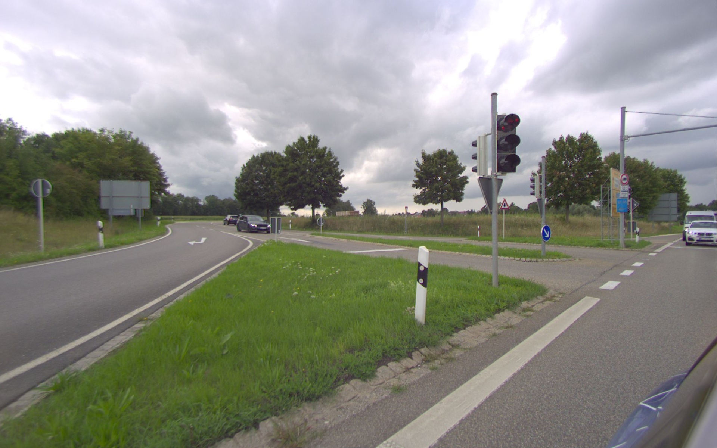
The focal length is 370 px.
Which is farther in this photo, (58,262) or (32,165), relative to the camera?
(32,165)

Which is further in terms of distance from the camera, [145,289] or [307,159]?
[307,159]

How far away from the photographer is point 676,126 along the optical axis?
747 inches

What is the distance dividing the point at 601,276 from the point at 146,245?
16867 millimetres

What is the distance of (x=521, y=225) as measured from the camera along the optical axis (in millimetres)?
39933

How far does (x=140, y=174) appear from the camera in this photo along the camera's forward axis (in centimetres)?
5211

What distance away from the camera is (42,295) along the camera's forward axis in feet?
22.0

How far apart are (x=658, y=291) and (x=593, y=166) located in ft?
130

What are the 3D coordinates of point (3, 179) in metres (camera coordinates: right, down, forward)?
(-22.36, -2.47, 23.65)

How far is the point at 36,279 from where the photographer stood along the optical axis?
8.23 m

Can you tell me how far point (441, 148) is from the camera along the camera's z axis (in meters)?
38.2

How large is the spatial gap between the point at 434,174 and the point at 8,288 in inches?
1373

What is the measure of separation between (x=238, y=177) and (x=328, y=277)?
5631cm

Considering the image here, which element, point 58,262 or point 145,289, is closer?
point 145,289

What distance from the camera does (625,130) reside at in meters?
20.4

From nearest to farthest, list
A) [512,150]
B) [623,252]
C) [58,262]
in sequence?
[512,150]
[58,262]
[623,252]

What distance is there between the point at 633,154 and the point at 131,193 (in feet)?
203

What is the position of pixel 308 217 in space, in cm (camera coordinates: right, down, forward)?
(-593, -23, 4822)

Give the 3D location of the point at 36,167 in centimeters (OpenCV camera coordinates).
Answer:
(-2125, -336, 2480)

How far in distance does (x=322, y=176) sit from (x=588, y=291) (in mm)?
36397

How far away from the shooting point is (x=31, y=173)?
2543cm

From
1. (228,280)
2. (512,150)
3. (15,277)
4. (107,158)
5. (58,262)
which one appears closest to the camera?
(228,280)

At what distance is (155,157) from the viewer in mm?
57126
